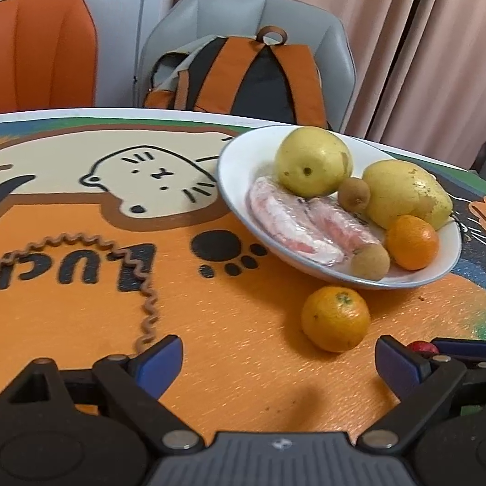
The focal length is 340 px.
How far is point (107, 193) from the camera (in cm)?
25.3
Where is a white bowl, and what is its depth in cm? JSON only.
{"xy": [247, 159], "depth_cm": 27.7}
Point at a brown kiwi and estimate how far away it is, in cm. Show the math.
Pixel: (353, 193)
Edge pixels: (337, 191), (369, 198)
Size in pixels = sqrt((369 - 337)**2 + (198 - 191)**2) = 33 px
Physical size ~ 2.6 cm
Depth = focal length * physical size / size in pixels = 340 * 2.6 / 33 = 26.8 cm
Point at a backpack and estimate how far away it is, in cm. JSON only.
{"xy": [242, 76], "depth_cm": 58.9}
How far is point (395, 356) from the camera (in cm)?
12.2
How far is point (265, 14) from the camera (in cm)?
65.7
